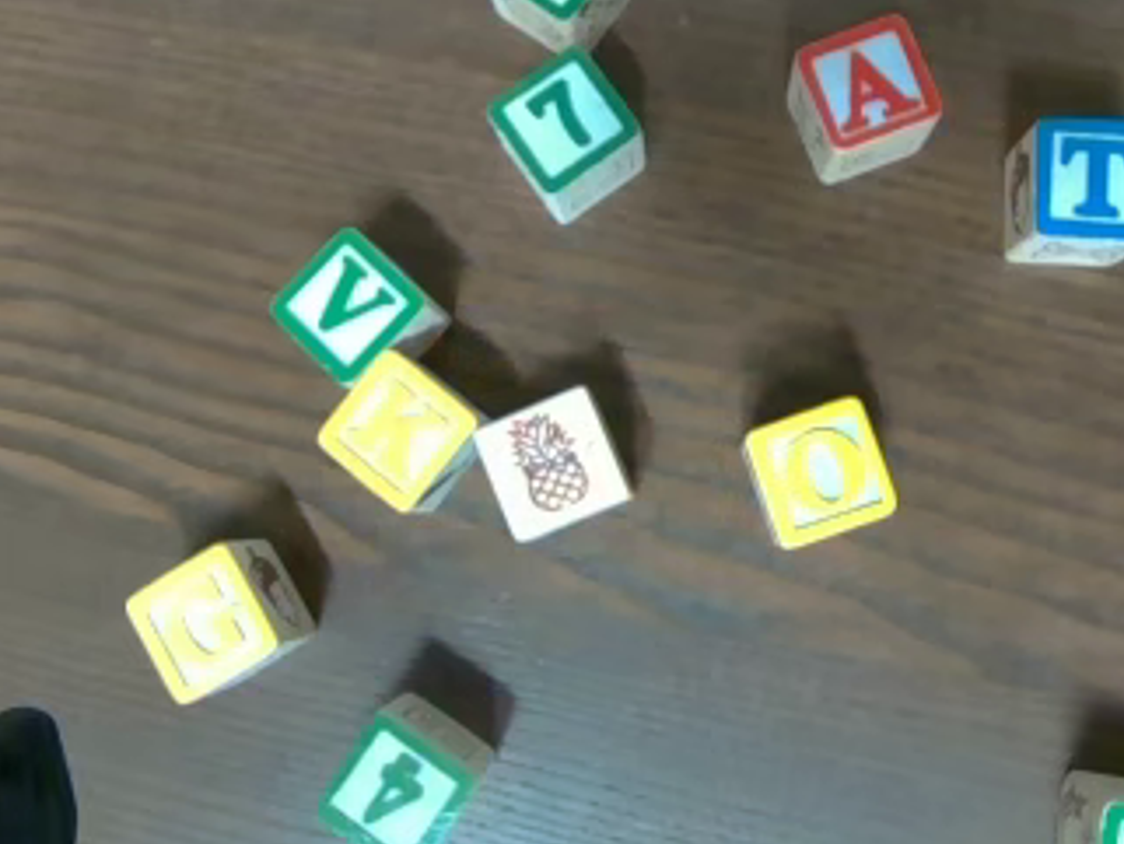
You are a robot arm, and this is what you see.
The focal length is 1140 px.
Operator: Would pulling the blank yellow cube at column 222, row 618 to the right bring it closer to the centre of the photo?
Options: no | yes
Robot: yes
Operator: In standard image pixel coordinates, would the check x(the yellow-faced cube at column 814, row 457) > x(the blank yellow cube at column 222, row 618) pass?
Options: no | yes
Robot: yes
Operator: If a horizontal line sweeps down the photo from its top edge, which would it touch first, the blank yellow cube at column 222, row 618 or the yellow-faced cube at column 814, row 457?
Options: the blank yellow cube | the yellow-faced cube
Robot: the yellow-faced cube
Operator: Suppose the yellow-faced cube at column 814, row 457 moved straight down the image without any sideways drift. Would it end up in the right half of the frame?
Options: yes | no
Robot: yes
